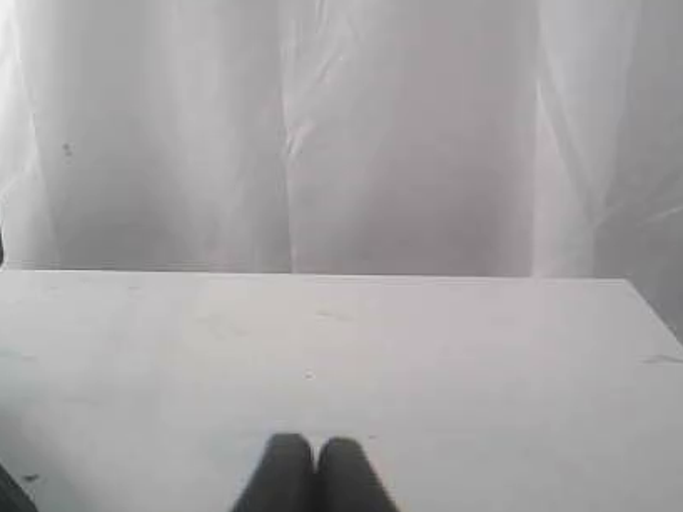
**Question:** How far does the surface at column 617, row 284 lie from the point of view of this shot (inches)?
**Answer:** 27.3 inches

**Question:** Which is the closer of the two, the surface at column 102, row 331 or the surface at column 361, row 232?
**Answer:** the surface at column 102, row 331

**Question:** Where along the depth axis is the surface at column 301, row 149, counting from the camera (inches)?
**Answer:** 30.1 inches

**Question:** Let me know the depth of the surface at column 0, row 167. (in inches)
**Answer:** 31.0 inches

**Question:** Find the distance between the surface at column 361, row 232 and the surface at column 364, row 259. (in inches)
**Answer:** 1.0 inches

**Question:** I'm checking: the surface at column 364, row 259 further than 20 inches from the camera?
**Answer:** yes

**Question:** I'd like to know the distance between the surface at column 207, row 107 and the surface at column 0, row 167. (in inches)
**Answer:** 8.4 inches

